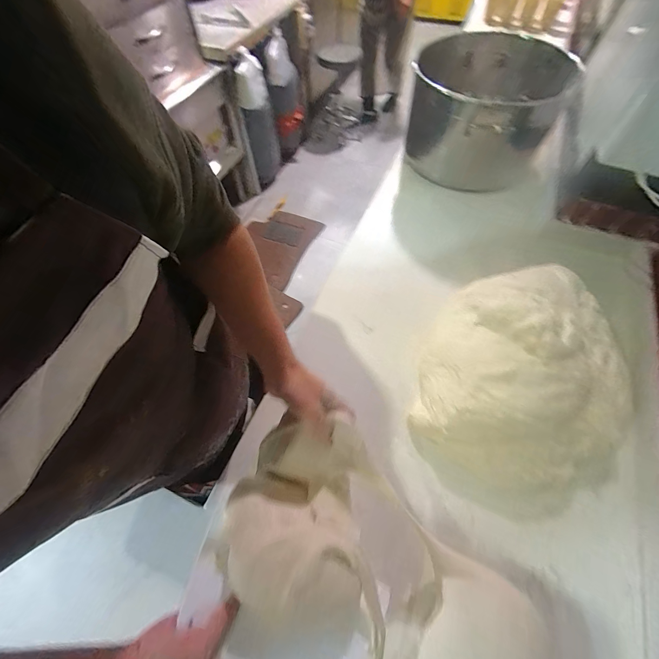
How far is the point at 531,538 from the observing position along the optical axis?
49.4cm

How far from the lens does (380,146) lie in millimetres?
2487

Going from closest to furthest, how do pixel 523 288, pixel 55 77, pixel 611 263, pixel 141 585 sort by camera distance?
pixel 55 77 → pixel 141 585 → pixel 523 288 → pixel 611 263

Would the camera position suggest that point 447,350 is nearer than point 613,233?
Yes

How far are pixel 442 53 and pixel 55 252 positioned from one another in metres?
1.281

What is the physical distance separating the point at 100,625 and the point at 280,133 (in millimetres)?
2565

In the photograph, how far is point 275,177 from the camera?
7.493 feet

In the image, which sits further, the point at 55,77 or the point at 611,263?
the point at 611,263

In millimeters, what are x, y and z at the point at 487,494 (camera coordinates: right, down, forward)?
(260, 272, 517)

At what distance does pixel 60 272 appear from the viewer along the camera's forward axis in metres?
0.139

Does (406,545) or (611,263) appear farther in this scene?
(611,263)

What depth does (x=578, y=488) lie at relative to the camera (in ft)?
1.709

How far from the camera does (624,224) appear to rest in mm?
736

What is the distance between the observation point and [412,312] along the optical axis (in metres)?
0.703

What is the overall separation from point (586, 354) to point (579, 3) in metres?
1.990

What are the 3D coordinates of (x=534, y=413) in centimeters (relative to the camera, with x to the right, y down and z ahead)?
(33.9, 13.9, 51.7)

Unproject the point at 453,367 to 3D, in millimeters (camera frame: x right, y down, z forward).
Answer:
(233, 72, 591)

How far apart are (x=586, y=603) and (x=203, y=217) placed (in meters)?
0.744

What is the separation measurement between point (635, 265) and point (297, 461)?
0.835 m

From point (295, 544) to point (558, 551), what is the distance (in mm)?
427

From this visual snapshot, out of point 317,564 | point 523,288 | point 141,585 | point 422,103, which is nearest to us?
point 317,564

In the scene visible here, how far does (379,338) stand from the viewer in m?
0.691

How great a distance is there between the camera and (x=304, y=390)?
408 mm
